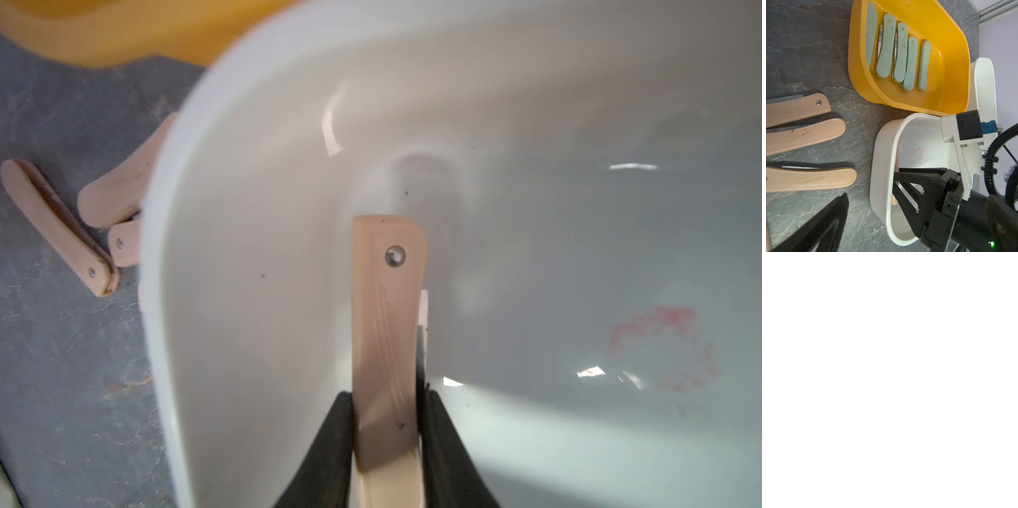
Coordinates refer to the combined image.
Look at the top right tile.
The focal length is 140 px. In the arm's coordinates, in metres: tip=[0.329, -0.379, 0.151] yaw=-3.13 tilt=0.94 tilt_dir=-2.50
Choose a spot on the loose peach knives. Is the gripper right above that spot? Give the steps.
Loose peach knives: at (800, 180)
Spot straight below the gripper: (841, 169)
Error right in the picture ~ -0.040 m
Error up in the picture ~ -0.003 m
Picture right, in the arm's axes = (cos(yaw), sin(yaw)) = (cos(-3.13), sin(-3.13)) = (-1.000, -0.012)
Picture up, in the arm's axes = (-sin(yaw), cos(yaw)) = (0.012, -1.000)
Move = error right * picture right + error up * picture up = -0.040 * (-1.000, -0.012) + (-0.003) * (0.012, -1.000) = (0.040, 0.003) m
New position = tip + move = (0.329, -0.379) + (0.040, 0.003) = (0.369, -0.376) m
Length of the move = sqrt(0.040**2 + 0.003**2) = 0.040 m
Lined up (within 0.02 m)? 0.040 >= 0.02, so no
